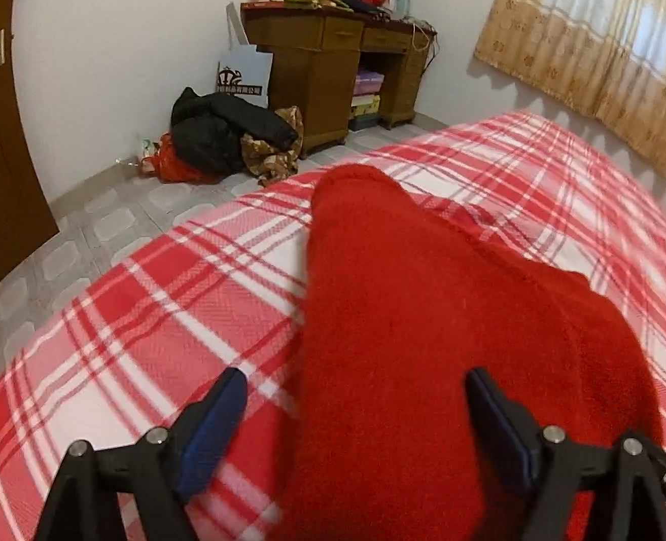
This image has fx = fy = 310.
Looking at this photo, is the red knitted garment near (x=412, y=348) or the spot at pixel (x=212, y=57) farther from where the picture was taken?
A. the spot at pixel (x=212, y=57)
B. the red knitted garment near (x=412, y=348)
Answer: A
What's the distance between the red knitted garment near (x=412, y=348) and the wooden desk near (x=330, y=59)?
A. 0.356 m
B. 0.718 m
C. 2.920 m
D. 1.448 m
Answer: D
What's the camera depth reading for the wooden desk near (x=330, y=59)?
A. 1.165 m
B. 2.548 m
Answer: A
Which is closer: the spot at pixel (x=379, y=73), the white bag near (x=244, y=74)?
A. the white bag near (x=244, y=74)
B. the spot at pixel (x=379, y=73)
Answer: A
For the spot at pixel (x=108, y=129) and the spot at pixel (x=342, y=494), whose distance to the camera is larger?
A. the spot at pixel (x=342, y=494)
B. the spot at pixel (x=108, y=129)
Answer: B
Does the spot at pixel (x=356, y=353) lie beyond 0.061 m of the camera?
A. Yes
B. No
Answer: A
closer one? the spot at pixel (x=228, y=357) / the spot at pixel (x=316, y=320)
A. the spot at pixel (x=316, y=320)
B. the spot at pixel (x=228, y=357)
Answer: A
